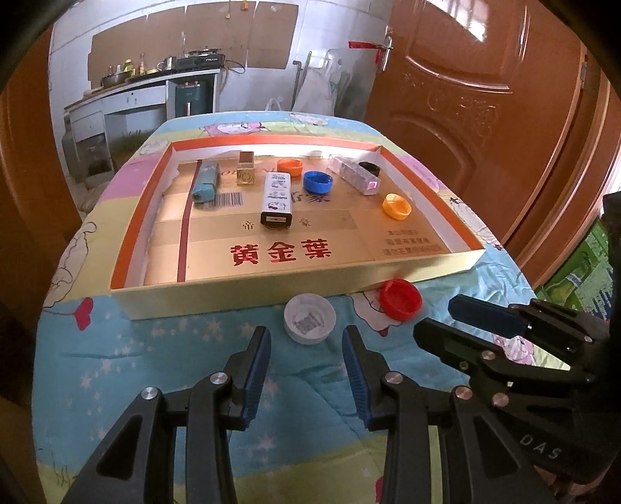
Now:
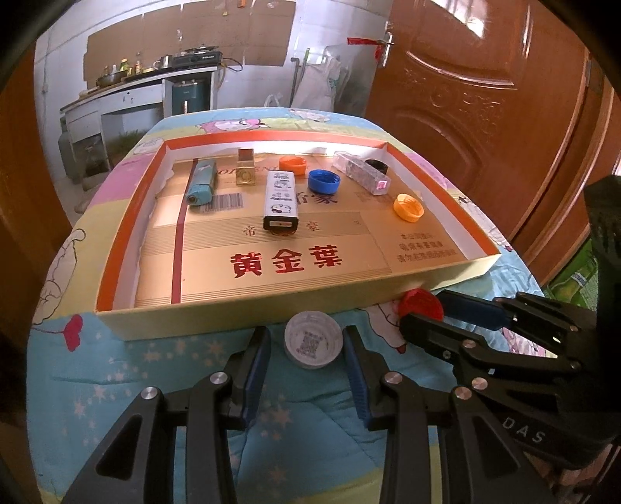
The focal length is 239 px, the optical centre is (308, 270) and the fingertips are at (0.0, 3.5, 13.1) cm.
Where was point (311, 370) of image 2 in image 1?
[300, 347]
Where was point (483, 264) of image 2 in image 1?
[466, 259]
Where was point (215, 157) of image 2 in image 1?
[218, 159]
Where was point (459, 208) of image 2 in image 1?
[447, 208]
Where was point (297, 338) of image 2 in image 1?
[288, 317]
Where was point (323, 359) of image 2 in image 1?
[313, 336]
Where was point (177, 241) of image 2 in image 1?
[183, 234]
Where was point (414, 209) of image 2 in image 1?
[402, 207]
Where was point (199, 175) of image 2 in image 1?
[203, 175]
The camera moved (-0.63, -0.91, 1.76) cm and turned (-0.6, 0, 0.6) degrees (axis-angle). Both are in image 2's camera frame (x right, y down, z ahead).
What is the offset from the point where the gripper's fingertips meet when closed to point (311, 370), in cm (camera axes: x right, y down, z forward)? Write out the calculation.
Match in image 1: (300, 347)
Lens distortion: too large to triangulate
Depth by eye: about 11.6 cm
Right of the camera: about 0.1 cm
Down from the camera: about 5.2 cm
From the fingertips = (right, down, depth) - fingertips = (0.1, 5.2, 11.6) - (0.0, 3.5, 13.1) = (0.1, 1.7, -1.5) cm
Would the fingertips close on that exact spot? maybe
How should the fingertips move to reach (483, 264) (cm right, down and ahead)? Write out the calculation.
Match in image 1: (466, 259)
Lens distortion: too large to triangulate
Depth by eye: about 16.5 cm
Right of the camera: about 15.0 cm
Down from the camera: about -0.5 cm
From the fingertips = (right, down, depth) - fingertips = (15.0, -0.5, 16.5) - (0.0, 3.5, 13.1) = (15.0, -4.0, 3.4) cm
Would the fingertips close on that exact spot? no
